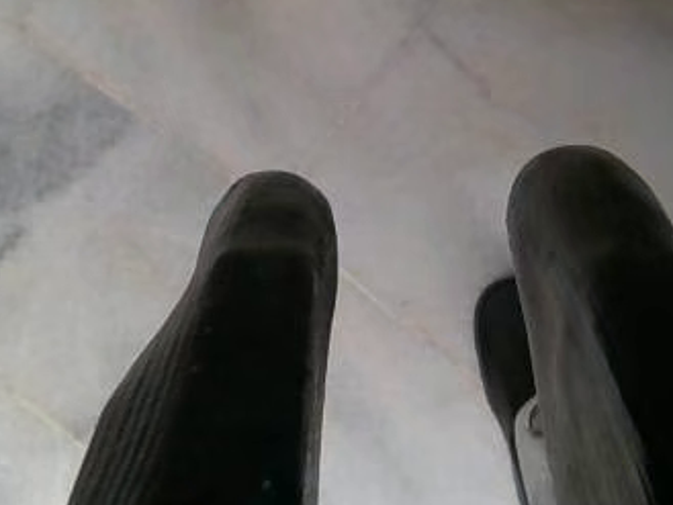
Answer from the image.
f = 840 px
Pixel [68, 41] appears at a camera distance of 0.693 m.
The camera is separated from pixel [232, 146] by 0.679 m.
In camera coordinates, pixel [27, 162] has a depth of 0.706 m.
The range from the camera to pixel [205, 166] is 0.683 m.
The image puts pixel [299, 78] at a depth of 0.667 m.
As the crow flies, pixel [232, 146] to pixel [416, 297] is 0.192 m.
